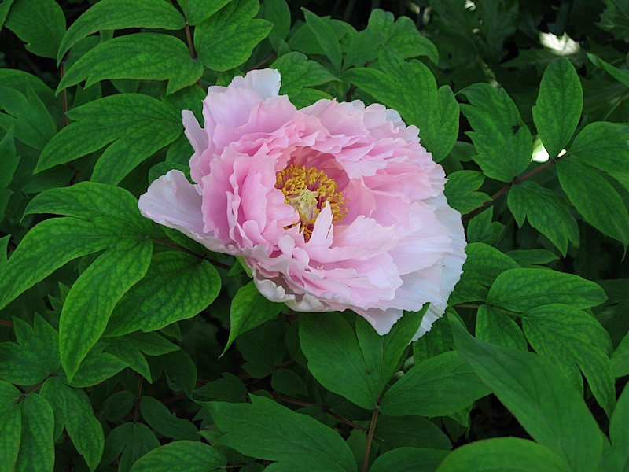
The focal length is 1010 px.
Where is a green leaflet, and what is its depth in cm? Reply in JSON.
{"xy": [137, 61], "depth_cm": 56.5}
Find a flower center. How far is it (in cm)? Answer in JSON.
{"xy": [310, 195], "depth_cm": 54.7}
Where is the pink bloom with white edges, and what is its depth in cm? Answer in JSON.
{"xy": [318, 201], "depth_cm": 55.8}
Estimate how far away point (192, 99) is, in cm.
58.2
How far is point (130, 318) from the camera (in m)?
0.506
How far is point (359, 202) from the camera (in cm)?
55.3
